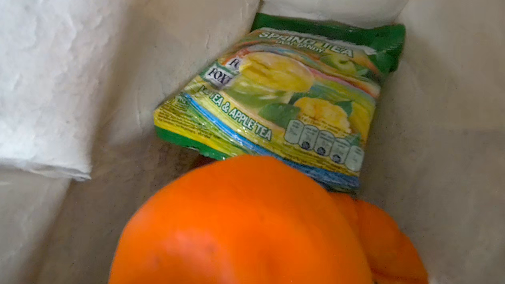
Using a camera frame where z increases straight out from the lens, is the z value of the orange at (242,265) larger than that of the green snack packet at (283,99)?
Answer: no
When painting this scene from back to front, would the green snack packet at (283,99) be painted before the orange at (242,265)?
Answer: yes
